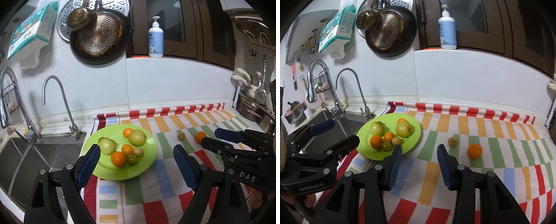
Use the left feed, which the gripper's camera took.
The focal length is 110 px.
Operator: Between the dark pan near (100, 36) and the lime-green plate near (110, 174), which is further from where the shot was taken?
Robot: The dark pan.
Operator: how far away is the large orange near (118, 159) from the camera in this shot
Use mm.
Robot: 229 mm.
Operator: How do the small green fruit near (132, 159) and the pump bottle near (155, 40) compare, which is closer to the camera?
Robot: The small green fruit.
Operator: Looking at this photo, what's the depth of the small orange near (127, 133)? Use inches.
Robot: 12.8 in.
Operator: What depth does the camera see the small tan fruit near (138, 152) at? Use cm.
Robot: 26.4 cm.
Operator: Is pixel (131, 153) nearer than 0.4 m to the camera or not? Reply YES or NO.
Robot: YES.
